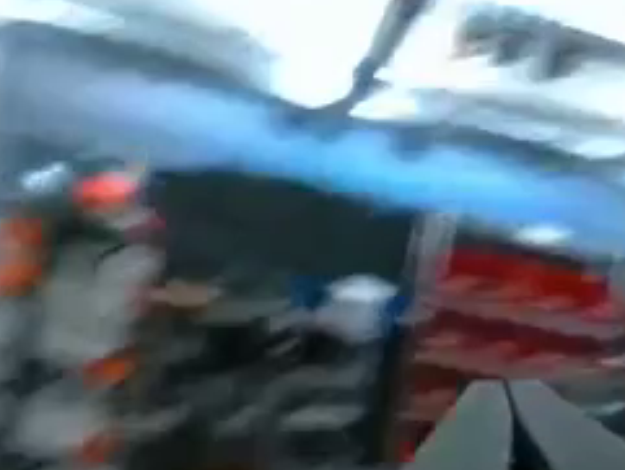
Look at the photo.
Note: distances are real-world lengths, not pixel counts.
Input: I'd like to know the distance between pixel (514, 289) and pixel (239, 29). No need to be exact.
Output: about 1.9 m
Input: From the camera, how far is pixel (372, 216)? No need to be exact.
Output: about 4.3 m
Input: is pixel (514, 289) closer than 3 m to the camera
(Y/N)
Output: N
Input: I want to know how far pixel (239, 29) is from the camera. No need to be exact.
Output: about 4.4 m
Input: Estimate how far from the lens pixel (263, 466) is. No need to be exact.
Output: about 0.6 m
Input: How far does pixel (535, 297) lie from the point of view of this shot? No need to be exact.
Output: about 4.2 m
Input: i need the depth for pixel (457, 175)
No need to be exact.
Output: about 4.6 m
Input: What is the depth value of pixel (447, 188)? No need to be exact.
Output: about 4.6 m
